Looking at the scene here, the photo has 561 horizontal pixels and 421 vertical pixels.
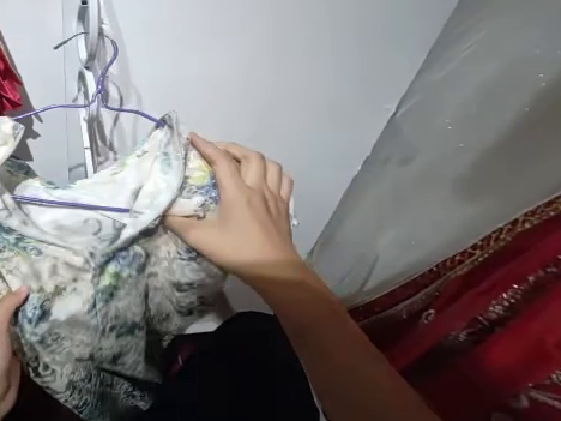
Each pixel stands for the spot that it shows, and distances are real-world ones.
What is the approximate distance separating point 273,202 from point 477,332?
31.2 cm

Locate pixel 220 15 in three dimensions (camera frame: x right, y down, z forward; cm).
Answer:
(-4.3, -28.5, 40.9)

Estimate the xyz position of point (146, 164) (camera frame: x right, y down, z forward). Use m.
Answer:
(-0.105, -0.047, 0.338)

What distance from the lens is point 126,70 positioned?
407mm

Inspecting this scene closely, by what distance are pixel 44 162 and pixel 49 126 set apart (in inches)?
4.67

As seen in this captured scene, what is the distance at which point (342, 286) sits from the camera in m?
1.009

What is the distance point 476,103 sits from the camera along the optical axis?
2.107ft

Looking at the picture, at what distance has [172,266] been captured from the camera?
42.0 centimetres

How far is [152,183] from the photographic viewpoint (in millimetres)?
328

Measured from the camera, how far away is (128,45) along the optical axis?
14.98 inches

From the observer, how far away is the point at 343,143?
698 mm

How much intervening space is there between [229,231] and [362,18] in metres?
0.389

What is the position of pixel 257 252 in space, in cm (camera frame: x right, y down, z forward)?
(-1.7, 4.2, 33.6)

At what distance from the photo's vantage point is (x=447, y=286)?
64.8cm

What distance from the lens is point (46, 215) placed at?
320 mm
